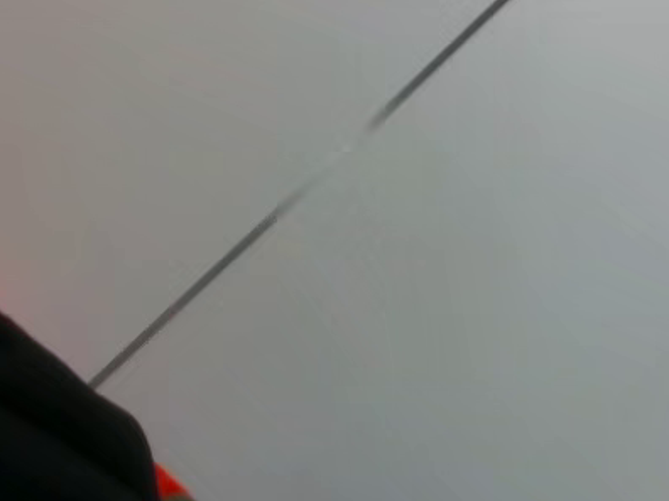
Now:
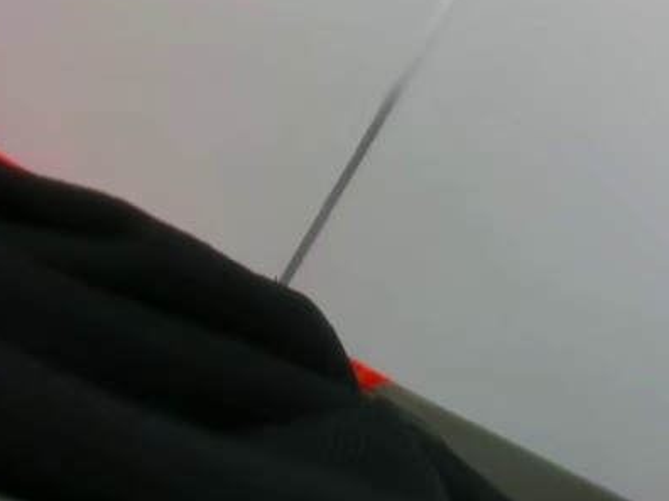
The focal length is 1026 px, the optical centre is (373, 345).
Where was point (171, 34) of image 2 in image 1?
[72, 116]
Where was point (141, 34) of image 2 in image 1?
[43, 108]
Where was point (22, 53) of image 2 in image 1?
out of view
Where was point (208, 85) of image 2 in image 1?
[93, 170]
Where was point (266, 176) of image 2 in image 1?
[124, 266]
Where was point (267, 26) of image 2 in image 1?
[164, 135]
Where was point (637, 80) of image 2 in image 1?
[475, 273]
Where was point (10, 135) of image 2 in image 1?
out of view
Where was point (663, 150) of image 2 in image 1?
[482, 339]
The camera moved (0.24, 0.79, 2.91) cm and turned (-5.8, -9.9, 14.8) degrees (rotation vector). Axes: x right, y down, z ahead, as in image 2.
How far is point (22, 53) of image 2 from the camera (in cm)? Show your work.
In image 1: out of view, so can't triangulate
Depth ≈ 35.5 cm
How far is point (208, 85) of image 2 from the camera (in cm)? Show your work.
In image 1: (93, 170)
Lens distortion: small
Without the rotation = (93, 170) rotated by (5.8, 9.9, -14.8) degrees = (224, 124)
Disparity in y = 124 − 85 = 39 px
Pixels from centre = 124 − 345 = -221 px
Depth = (focal length × move down − pixels from centre × move ahead) / disparity = (1026 × 0.79 − (-221) × 2.91) / 39 = (810.54 − (-643.11)) / 39 = 1453.65 / 39 = 37.3 cm
